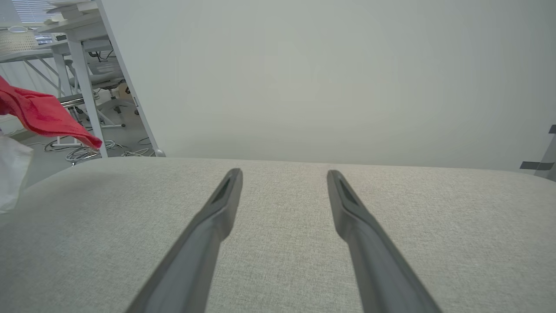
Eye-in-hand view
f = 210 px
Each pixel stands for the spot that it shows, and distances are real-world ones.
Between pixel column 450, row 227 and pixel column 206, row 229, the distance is 0.294m.
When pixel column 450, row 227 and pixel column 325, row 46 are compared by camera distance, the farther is pixel column 325, row 46.
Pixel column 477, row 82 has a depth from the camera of 0.429m.
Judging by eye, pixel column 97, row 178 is 0.438m from the camera.
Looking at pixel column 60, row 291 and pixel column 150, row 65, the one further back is pixel column 150, row 65.
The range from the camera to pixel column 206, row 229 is 0.072m.
